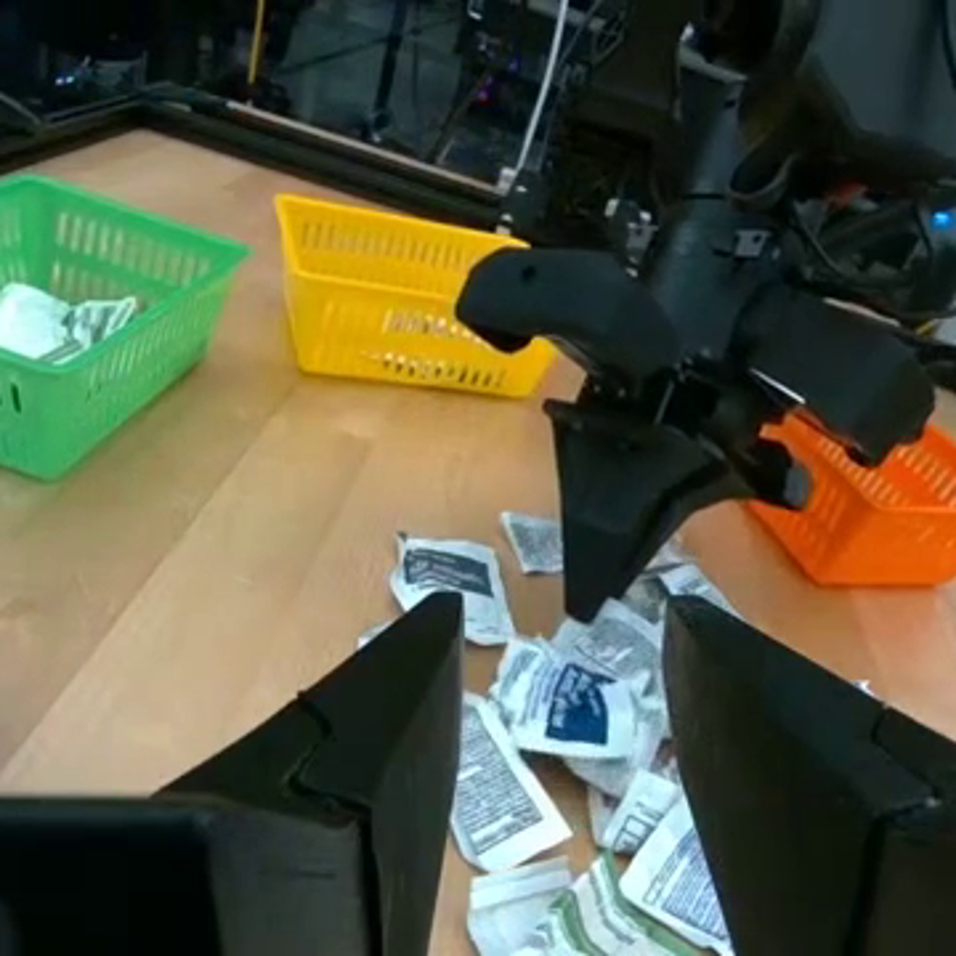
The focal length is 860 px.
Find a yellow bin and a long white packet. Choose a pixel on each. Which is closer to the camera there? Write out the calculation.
Yellow bin: pixel (394, 293), depth ≈ 40.0 cm
Long white packet: pixel (569, 707), depth ≈ 27.2 cm
Compare the depths: 27.2 < 40.0
Answer: long white packet
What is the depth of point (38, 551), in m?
0.278
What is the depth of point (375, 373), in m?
0.434
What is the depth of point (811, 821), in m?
0.066
